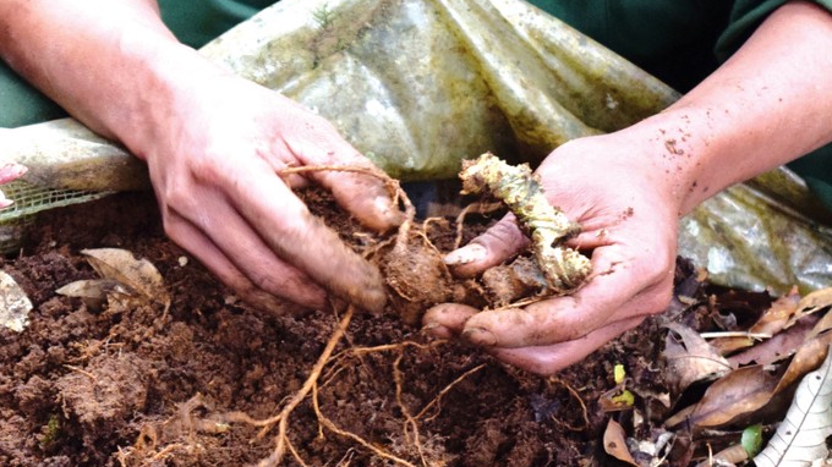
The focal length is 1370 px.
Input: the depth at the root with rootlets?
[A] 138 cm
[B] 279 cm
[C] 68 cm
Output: C
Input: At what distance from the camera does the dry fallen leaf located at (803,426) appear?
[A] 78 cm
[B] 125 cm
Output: A
